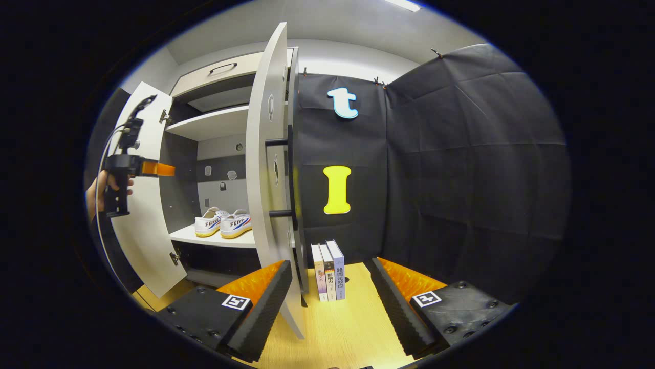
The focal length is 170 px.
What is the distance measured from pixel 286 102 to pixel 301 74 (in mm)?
745

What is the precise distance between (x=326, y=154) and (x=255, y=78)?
765mm

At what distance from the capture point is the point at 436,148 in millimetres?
667

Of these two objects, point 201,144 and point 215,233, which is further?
point 201,144

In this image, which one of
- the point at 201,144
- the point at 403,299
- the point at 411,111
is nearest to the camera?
the point at 403,299

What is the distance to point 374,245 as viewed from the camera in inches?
40.85

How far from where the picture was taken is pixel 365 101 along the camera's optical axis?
954 mm

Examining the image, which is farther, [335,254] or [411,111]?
[411,111]

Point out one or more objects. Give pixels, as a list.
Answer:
- wooden floor (348, 328)

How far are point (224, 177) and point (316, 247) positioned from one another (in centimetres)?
54.2

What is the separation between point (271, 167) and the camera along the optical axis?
23.1cm

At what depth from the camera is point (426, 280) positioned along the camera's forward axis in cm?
8.2

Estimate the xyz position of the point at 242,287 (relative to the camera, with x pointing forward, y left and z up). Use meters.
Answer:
(0.083, 0.061, -0.079)

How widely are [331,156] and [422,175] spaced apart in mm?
524

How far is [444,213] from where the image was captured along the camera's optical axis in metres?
0.642

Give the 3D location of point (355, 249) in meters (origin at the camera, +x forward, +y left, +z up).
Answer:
(1.004, -0.180, -0.456)

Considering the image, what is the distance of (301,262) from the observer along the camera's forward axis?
1.435 feet

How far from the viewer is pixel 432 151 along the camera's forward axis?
693mm
